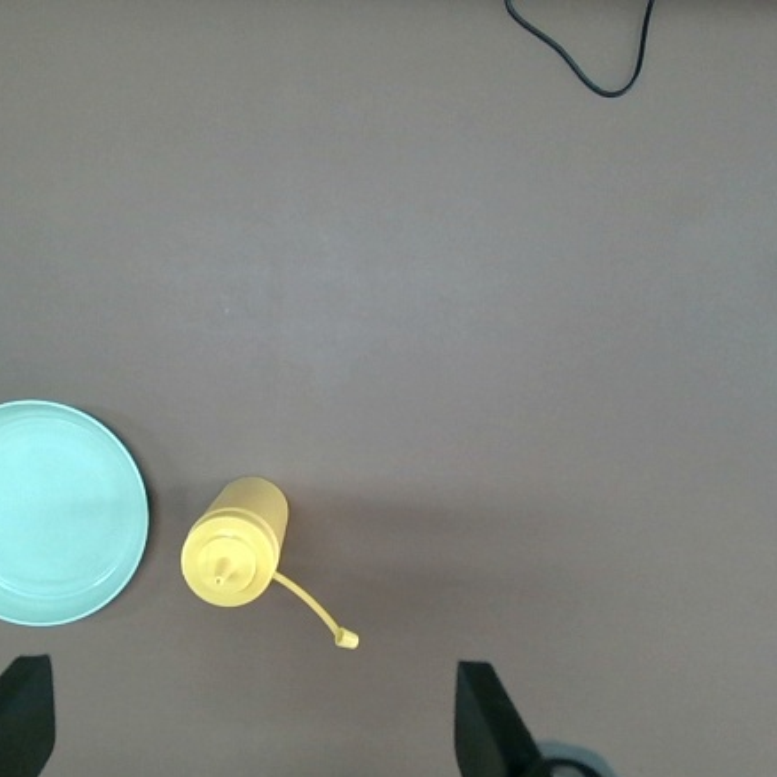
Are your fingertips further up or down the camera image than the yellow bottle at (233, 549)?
down
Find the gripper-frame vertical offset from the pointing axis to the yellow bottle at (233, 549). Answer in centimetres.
5 down
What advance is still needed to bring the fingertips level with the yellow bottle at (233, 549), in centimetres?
27
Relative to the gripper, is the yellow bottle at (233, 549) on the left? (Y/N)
Y
